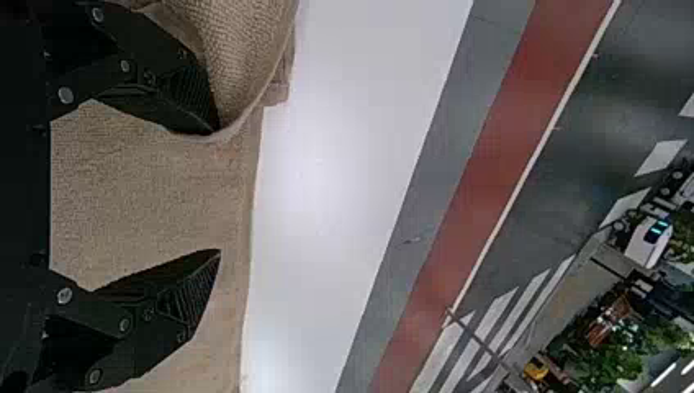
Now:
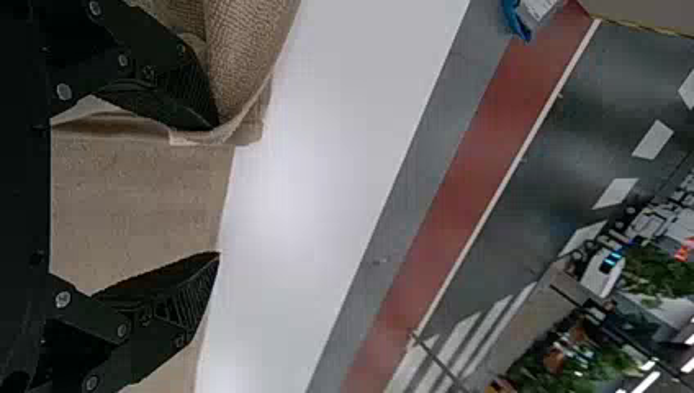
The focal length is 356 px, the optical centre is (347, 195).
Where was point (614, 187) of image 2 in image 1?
[658, 151]
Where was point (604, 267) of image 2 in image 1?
[650, 237]
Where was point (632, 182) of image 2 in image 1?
[679, 145]
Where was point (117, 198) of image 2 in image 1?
[154, 163]
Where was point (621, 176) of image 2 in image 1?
[666, 138]
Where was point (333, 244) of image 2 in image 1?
[364, 209]
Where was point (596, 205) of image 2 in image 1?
[638, 172]
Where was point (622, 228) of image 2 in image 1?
[669, 195]
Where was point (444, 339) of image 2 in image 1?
[480, 316]
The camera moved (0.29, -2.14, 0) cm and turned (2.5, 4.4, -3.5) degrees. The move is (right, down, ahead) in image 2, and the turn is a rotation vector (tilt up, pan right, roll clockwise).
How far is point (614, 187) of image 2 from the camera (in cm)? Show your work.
Same point in image 1: (658, 151)
Lens distortion: small
With the camera's turn undone = (658, 151) rotated by (-2.5, -4.4, 3.5) degrees = (613, 186)
Shift in x = 613 - 614 = -1 px, too small to triangulate
Depth by eye ≈ 560.1 cm
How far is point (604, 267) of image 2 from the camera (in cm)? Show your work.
Same point in image 1: (650, 237)
Lens distortion: small
With the camera's turn undone = (650, 237) rotated by (-2.5, -4.4, 3.5) degrees = (604, 267)
Shift in x = 604 - 604 = 0 px, too small to triangulate
Depth by eye ≈ 595.8 cm
